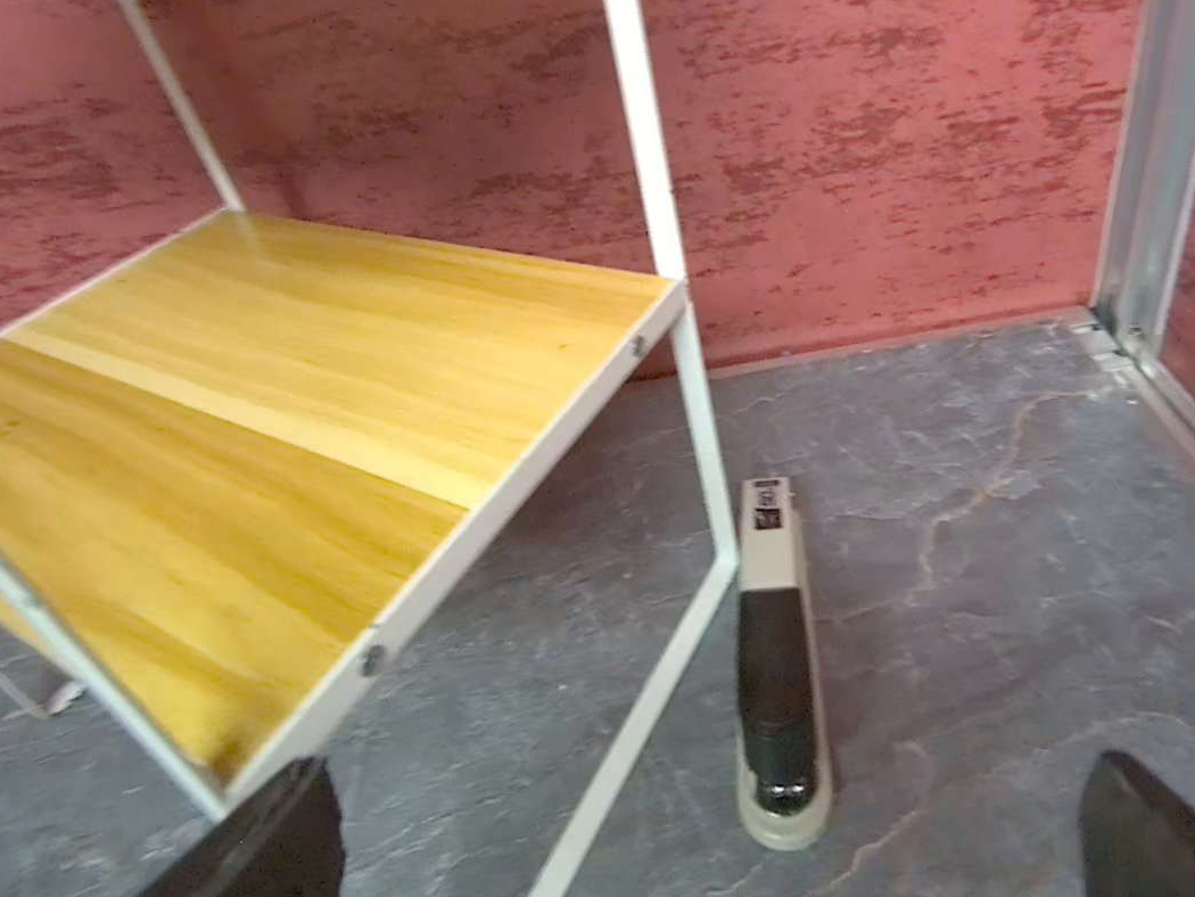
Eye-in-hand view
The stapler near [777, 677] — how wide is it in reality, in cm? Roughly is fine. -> 3 centimeters
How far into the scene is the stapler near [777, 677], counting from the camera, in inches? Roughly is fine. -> 11 inches
